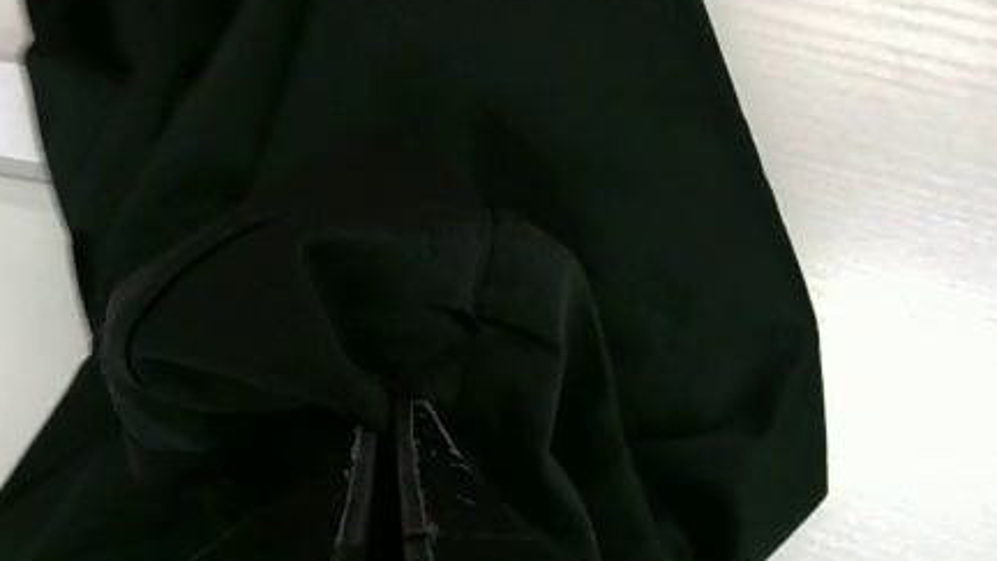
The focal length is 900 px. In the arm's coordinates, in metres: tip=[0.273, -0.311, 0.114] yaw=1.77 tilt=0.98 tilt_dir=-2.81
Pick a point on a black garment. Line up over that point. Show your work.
Black garment: pixel (388, 114)
Where the gripper would land: (463, 417)
Gap right in the image ≈ -0.016 m
Gap up in the image ≈ 0.076 m
Image right, in the arm's axes = (cos(yaw), sin(yaw)) = (cos(1.77), sin(1.77)) = (-0.198, 0.980)
Image up, in the arm's axes = (-sin(yaw), cos(yaw)) = (-0.980, -0.198)
Move = gap right × image right + gap up × image up = -0.016 × (-0.198, 0.980) + 0.076 × (-0.980, -0.198) = (-0.071, -0.031) m
Goal = tip + move = (0.273, -0.311) + (-0.071, -0.031) = (0.202, -0.342) m
Length of the move = √((-0.071)² + (-0.031)²) = 0.077 m
Lined up before moving (within 0.02 m)? 0.077 ≥ 0.02, so no
